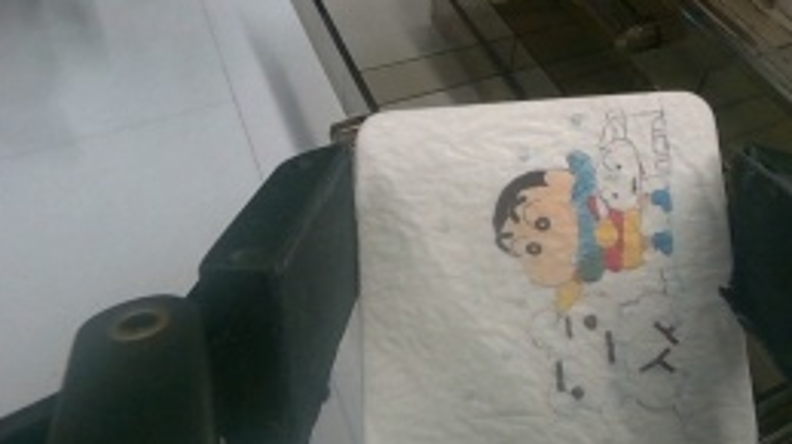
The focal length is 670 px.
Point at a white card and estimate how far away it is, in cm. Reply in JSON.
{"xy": [555, 353], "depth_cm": 8.0}
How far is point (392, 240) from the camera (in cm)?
8.5
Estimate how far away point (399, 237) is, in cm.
8.5
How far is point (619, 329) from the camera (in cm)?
8.1
